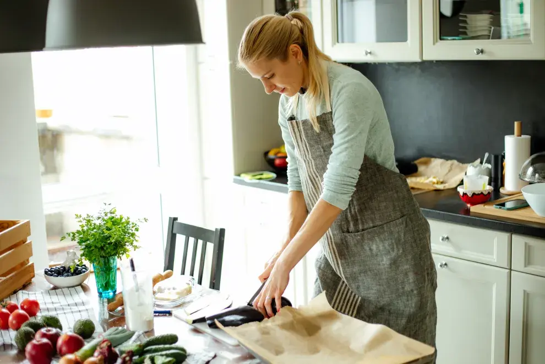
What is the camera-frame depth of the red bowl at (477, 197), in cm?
245.3
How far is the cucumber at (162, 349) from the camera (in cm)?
146.7
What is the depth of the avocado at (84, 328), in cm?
163.2
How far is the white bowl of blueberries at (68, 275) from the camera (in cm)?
208.2
